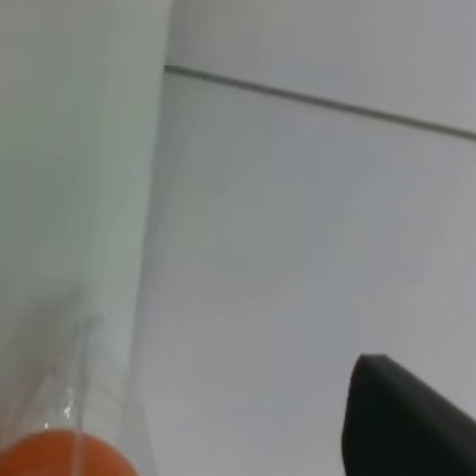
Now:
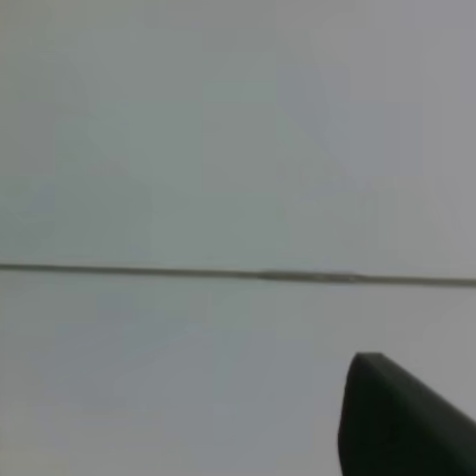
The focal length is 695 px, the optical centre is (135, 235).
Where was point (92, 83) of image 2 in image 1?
out of view
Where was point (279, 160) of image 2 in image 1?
out of view
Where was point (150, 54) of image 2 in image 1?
out of view
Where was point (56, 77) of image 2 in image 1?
out of view
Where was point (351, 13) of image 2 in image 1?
out of view
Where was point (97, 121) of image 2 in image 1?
out of view
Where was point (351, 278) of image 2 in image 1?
out of view
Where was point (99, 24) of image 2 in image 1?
out of view
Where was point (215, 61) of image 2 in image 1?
out of view
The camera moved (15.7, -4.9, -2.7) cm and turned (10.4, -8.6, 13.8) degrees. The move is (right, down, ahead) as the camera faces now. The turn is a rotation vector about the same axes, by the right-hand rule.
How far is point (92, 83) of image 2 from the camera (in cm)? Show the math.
Match in image 1: out of view, so can't triangulate
Estimated depth ≈ 38.0 cm
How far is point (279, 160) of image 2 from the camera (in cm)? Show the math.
Match in image 1: out of view, so can't triangulate
Estimated depth ≈ 38.0 cm
